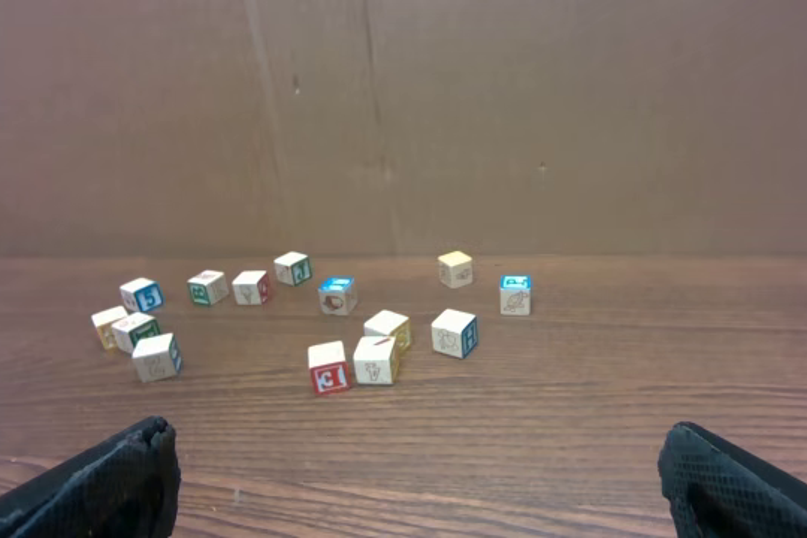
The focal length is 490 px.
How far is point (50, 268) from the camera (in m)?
0.71
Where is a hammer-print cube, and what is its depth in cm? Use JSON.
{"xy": [326, 353], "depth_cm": 40.2}
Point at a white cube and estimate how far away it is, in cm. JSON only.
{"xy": [157, 357], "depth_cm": 43.0}
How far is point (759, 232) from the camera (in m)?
0.56
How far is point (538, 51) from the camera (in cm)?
51.0
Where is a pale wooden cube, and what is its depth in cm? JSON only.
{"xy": [377, 356], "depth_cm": 39.7}
